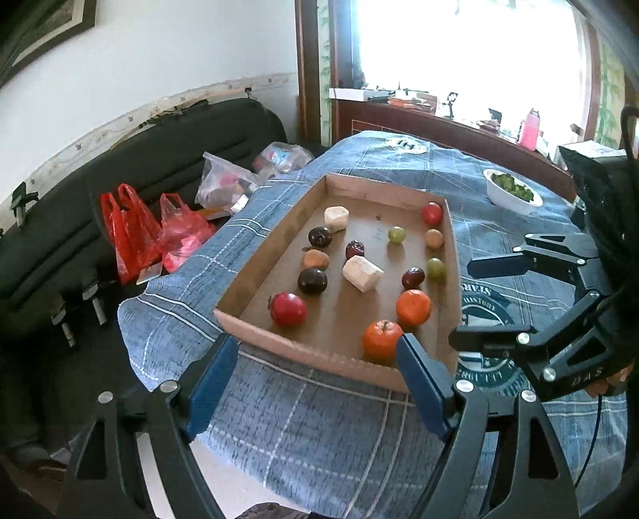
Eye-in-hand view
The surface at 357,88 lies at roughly 94.6 centimeters from the camera.
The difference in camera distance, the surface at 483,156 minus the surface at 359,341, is 50.2 centimeters.
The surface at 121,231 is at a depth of 65.8 centimeters.
